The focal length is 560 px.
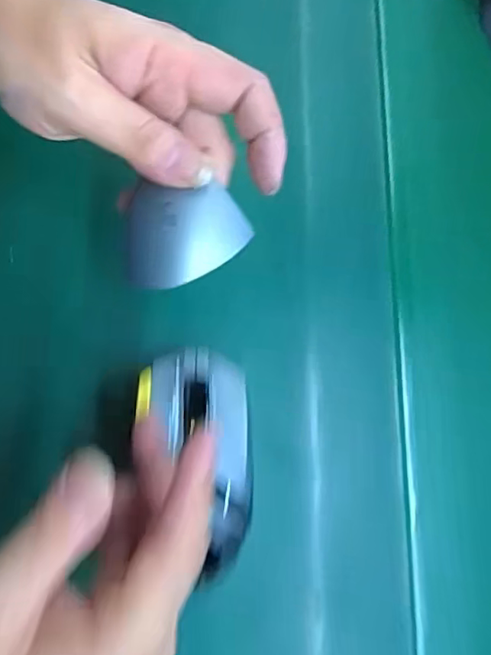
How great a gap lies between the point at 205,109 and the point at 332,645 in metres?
0.292

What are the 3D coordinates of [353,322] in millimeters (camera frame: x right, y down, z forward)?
(73, -8, 417)

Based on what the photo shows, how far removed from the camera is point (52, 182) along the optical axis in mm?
361

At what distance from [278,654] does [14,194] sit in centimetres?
31.9

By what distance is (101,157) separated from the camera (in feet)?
1.181

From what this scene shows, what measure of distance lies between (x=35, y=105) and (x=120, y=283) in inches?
7.48

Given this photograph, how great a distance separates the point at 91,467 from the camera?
20.4 cm

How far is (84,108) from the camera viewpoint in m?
0.205

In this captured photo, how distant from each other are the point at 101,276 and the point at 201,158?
18.5 centimetres

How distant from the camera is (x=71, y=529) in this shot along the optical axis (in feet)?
0.670

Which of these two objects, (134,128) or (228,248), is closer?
(134,128)

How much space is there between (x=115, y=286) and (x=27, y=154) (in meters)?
0.108

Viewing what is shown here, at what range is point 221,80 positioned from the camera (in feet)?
0.716

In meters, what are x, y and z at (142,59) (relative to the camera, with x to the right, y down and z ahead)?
(-0.042, -0.108, 0.210)

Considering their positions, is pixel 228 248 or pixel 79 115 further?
pixel 228 248

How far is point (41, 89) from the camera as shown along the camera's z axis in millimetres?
203

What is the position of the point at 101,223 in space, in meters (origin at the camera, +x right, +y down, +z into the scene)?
(-0.103, -0.075, 0.377)

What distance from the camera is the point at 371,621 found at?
34.7 centimetres

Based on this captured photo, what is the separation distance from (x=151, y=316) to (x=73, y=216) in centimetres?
8.9

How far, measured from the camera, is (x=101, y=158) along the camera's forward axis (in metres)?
0.360
